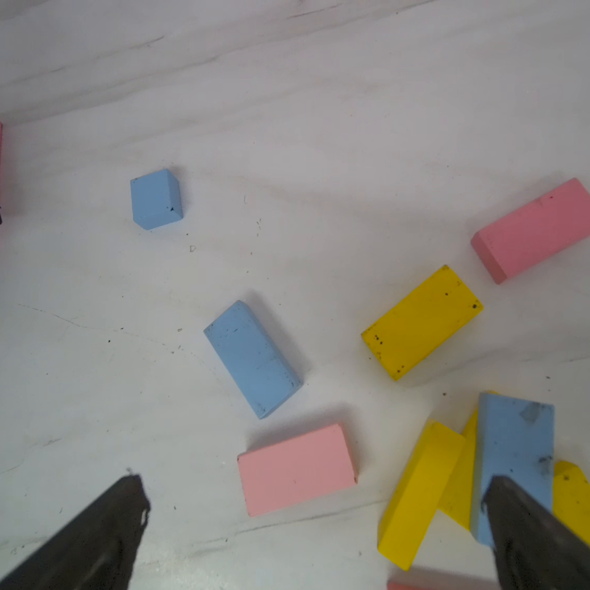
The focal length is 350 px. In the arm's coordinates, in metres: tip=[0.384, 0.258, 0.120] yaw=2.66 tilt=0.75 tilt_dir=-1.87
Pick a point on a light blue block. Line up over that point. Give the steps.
Light blue block: at (157, 207)
Where the gripper would land: (342, 456)
Gap right in the image: about -0.122 m
Gap up in the image: about 0.142 m
Image right, in the arm's axes = (cos(yaw), sin(yaw)) = (cos(2.66), sin(2.66)) = (-0.886, 0.463)
Image up, in the arm's axes = (-sin(yaw), cos(yaw)) = (-0.463, -0.886)
Move = gap right * image right + gap up * image up = -0.122 * (-0.886, 0.463) + 0.142 * (-0.463, -0.886) = (0.042, -0.182) m
Target = tip + move = (0.384, 0.258) + (0.042, -0.182) = (0.426, 0.076) m
Distance to move = sqrt(0.042^2 + (-0.182)^2) = 0.187 m
Lined up before moving (within 0.02 m)? 0.187 >= 0.02, so no
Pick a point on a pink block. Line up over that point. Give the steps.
Pink block: at (565, 214)
Where the gripper would land: (342, 456)
Gap right in the image: about 0.124 m
Gap up in the image: about 0.118 m
Image right, in the arm's axes = (cos(yaw), sin(yaw)) = (cos(2.66), sin(2.66)) = (-0.886, 0.463)
Image up, in the arm's axes = (-sin(yaw), cos(yaw)) = (-0.463, -0.886)
Move = gap right * image right + gap up * image up = 0.124 * (-0.886, 0.463) + 0.118 * (-0.463, -0.886) = (-0.164, -0.047) m
Target = tip + move = (0.384, 0.258) + (-0.164, -0.047) = (0.220, 0.211) m
Distance to move = sqrt((-0.164)^2 + (-0.047)^2) = 0.171 m
Lined up before moving (within 0.02 m)? 0.171 >= 0.02, so no
